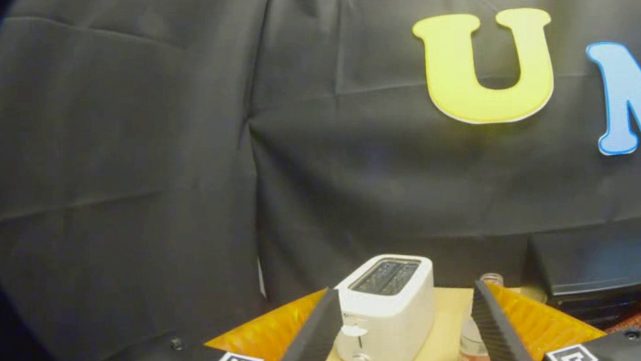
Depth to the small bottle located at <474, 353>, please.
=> ~12.1 in.
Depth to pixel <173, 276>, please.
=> ~23.3 in.
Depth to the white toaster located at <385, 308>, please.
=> ~14.6 in.
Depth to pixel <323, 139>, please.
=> ~30.6 in.
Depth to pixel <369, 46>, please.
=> ~28.5 in.
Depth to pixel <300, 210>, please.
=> ~33.1 in.
